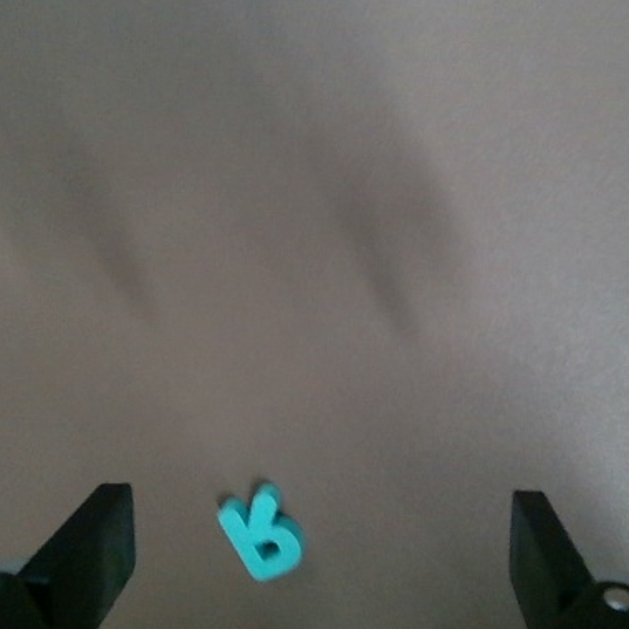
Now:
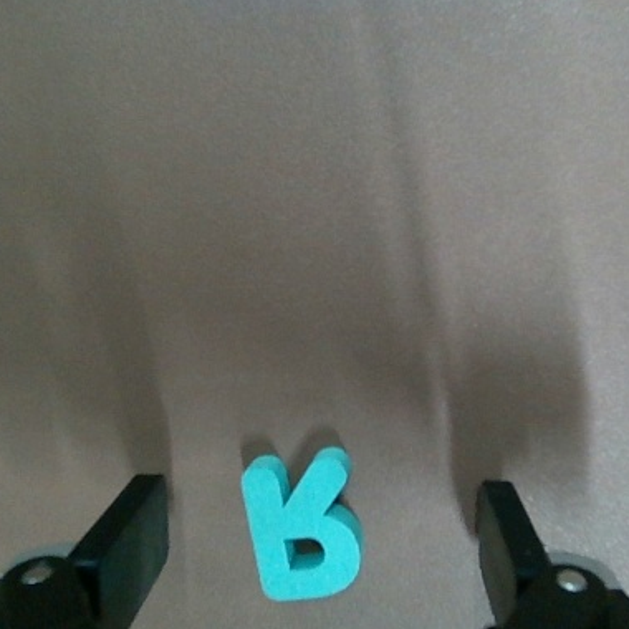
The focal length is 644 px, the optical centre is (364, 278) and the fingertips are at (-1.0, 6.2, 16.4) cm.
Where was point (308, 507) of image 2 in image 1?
[262, 524]
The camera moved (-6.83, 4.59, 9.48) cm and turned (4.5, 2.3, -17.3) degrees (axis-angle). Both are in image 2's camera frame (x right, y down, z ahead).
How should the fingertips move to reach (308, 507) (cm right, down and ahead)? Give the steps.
Match in image 1: (262, 524)
Lens distortion: small
Corrected for the turn = (262, 524) rotated by (-4.5, -2.3, 17.3) degrees = (153, 538)
Disparity in x = 153 - 308 = -155 px
Pixels from centre = 153 - 364 = -211 px
Depth = (focal length * move right - pixels from centre * move ahead) / disparity = (644 * (-6.83) - (-211) * 9.48) / (-155) = (-4398.52 - (-2000.28)) / (-155) = -2398.24 / (-155) = 15.5 cm
Right of the camera = (x - centre x) * depth / focal length = (308 - 364) * 15.5 / 644 = -1.3 cm
Down from the camera = (y - centre y) * depth / focal length = (507 - 278) * 15.5 / 644 = 5.5 cm
Offset = (right, down, depth) - fingertips = (-1.3, 5.5, 15.5) - (-1.0, 6.2, 16.4) = (-0.3, -0.7, -0.9) cm
Between the fingers? yes
